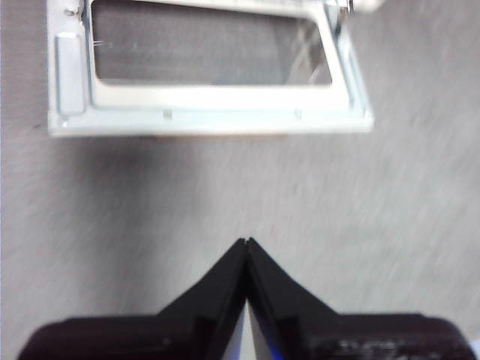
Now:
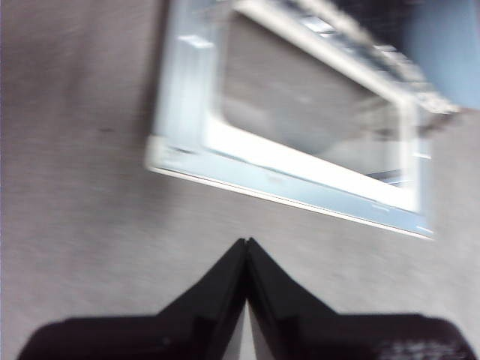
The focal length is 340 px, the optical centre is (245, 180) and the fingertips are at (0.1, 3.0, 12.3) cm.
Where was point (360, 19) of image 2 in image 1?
out of view
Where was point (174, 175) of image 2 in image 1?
[76, 135]
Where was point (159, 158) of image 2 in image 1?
[55, 124]
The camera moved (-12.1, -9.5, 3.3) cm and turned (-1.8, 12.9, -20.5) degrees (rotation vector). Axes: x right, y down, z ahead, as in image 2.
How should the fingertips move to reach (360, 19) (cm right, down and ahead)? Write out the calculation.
Same point in image 1: out of view, so can't triangulate
Estimated depth ≈ 28.4 cm
Right of the camera = (x − centre x) × depth ÷ focal length = (360 − 245) × 28.4 ÷ 340 = 9.6 cm
Down from the camera = (y − centre y) × depth ÷ focal length = (19 − 180) × 28.4 ÷ 340 = -13.4 cm
From the fingertips = (right, down, depth) − fingertips = (9.6, -13.4, 28.4) − (0.1, 3.0, 12.3) = (9.5, -16.4, 16.1) cm
If I closed now, would that point be between the fingertips? no
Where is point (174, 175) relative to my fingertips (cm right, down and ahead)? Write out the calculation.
Same point in image 1: (76, 135)
Lens distortion: small
Corrected for the turn = (76, 135) rotated by (1.8, -12.9, 20.5) degrees = (1, 36)
Shift in x = 1 − 174 = -173 px
Pixels from centre = 1 − 245 = -244 px
Depth = (focal length × move right − pixels from centre × move ahead) ÷ shift = (340 × (-12.1) − (-244) × 3.3) ÷ (-173) = (-4114 − (-805.2)) ÷ (-173) = -3308.8 ÷ (-173) = 19.1 cm
Right of the camera = (x − centre x) × depth ÷ focal length = (174 − 245) × 19.1 ÷ 340 = -4.0 cm
Down from the camera = (y − centre y) × depth ÷ focal length = (175 − 180) × 19.1 ÷ 340 = -0.3 cm
From the fingertips = (right, down, depth) − fingertips = (-4.0, -0.3, 19.1) − (0.1, 3.0, 12.3) = (-4.1, -3.3, 6.8) cm
If I closed now, would that point be between the fingertips? no
